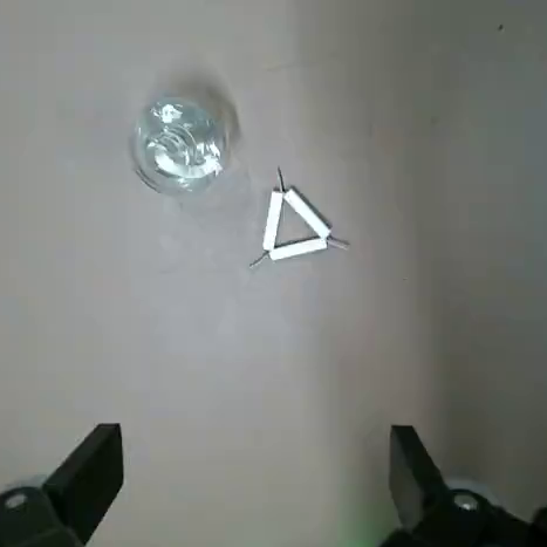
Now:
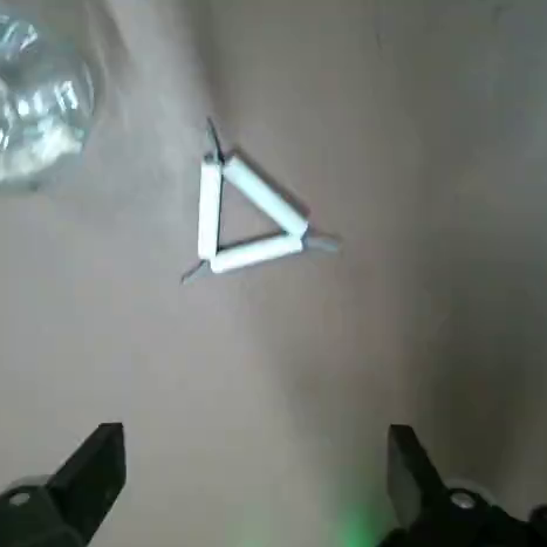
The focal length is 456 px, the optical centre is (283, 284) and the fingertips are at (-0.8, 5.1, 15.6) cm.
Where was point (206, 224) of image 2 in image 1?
[270, 229]
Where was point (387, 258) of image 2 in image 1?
[379, 257]
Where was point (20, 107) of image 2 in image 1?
[196, 148]
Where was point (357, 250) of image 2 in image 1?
[362, 250]
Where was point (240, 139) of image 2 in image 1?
[295, 182]
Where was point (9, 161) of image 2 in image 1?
[192, 170]
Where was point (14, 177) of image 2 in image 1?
[193, 178]
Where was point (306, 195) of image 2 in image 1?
[330, 216]
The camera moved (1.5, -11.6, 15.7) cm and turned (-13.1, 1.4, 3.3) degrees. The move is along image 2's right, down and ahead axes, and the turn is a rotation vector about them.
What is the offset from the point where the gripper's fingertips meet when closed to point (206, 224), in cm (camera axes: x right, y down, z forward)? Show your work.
Match in image 1: (270, 229)
Lens distortion: small
Without the rotation = (270, 229) rotated by (13.1, -1.4, -3.3) degrees = (251, 119)
Shift in y = 119 - 224 = -105 px
Pixels from centre = 119 - 284 = -165 px
Depth = (focal length × move down - pixels from centre × move ahead) / shift = (456 × (-11.6) - (-165) × 15.7) / (-105) = (-5289.6 - (-2590.5)) / (-105) = -2699.1 / (-105) = 25.7 cm
Right of the camera = (x - centre x) × depth / focal length = (206 - 283) × 25.7 / 456 = -4.3 cm
Down from the camera = (y - centre y) × depth / focal length = (224 - 284) × 25.7 / 456 = -3.4 cm
Offset = (right, down, depth) - fingertips = (-4.3, -3.4, 25.7) - (-0.8, 5.1, 15.6) = (-3.5, -8.5, 10.1) cm
If I closed now, would that point be between the fingertips? no
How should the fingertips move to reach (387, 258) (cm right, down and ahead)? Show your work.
Match in image 1: (379, 257)
Lens distortion: small
Without the rotation = (379, 257) rotated by (13.1, -1.4, -3.3) degrees = (366, 144)
Shift in y = 144 - 258 = -114 px
Pixels from centre = 144 - 284 = -140 px
Depth = (focal length × move down - pixels from centre × move ahead) / shift = (456 × (-11.6) - (-140) × 15.7) / (-114) = (-5289.6 - (-2198)) / (-114) = -3091.6 / (-114) = 27.1 cm
Right of the camera = (x - centre x) × depth / focal length = (387 - 283) × 27.1 / 456 = 6.2 cm
Down from the camera = (y - centre y) × depth / focal length = (258 - 284) × 27.1 / 456 = -1.5 cm
Offset = (right, down, depth) - fingertips = (6.2, -1.5, 27.1) - (-0.8, 5.1, 15.6) = (7.0, -6.6, 11.5) cm
If I closed now, would that point be between the fingertips? no
